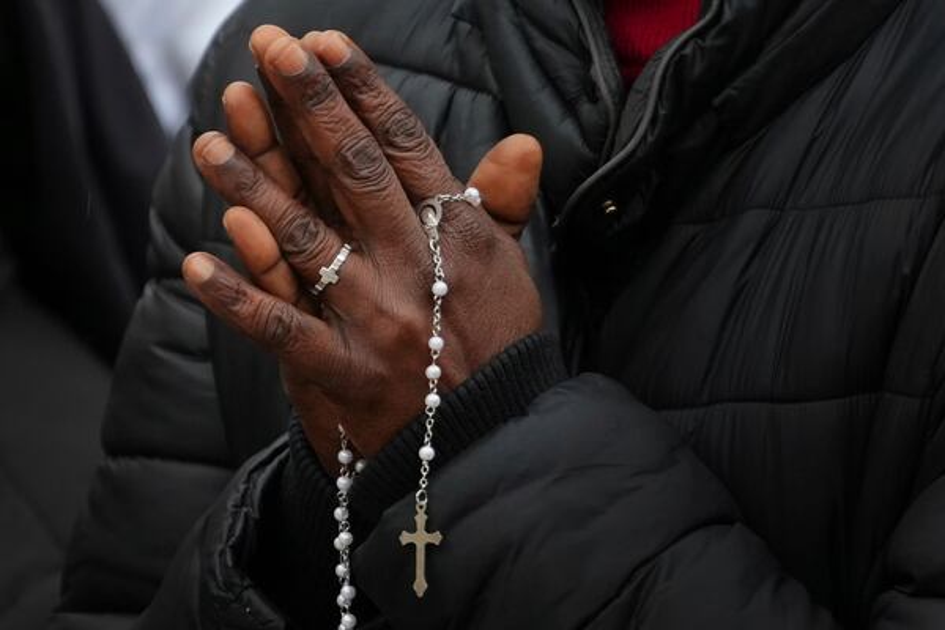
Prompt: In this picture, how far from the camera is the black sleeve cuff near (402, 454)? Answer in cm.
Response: 109.6 cm.

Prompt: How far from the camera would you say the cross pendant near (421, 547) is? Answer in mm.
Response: 1083 mm.

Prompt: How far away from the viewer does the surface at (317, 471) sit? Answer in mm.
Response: 1166 mm.

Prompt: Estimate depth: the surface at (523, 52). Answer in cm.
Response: 124.4 cm.

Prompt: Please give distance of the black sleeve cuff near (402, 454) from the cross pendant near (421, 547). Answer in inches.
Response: 1.7 in.

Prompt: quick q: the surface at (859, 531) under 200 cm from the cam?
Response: Yes.

